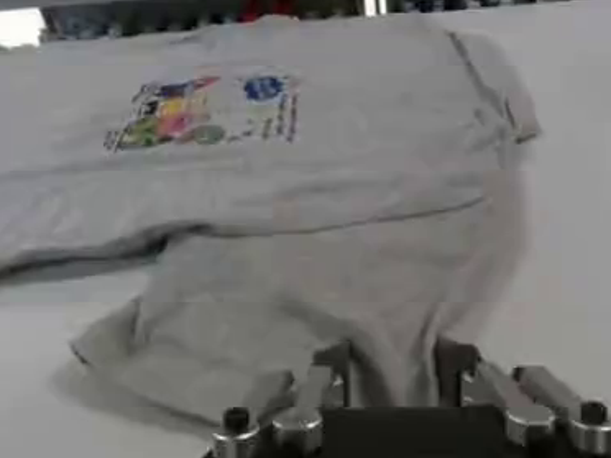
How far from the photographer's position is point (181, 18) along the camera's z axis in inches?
55.65

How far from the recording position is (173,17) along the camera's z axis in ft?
4.651

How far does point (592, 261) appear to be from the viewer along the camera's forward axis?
282mm

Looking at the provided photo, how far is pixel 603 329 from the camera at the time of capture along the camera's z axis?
0.809 ft

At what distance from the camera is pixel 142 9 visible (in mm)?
1422

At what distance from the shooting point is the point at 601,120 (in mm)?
394

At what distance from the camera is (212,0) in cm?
139.0

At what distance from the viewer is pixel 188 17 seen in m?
1.412

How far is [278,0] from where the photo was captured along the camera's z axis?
1368 mm
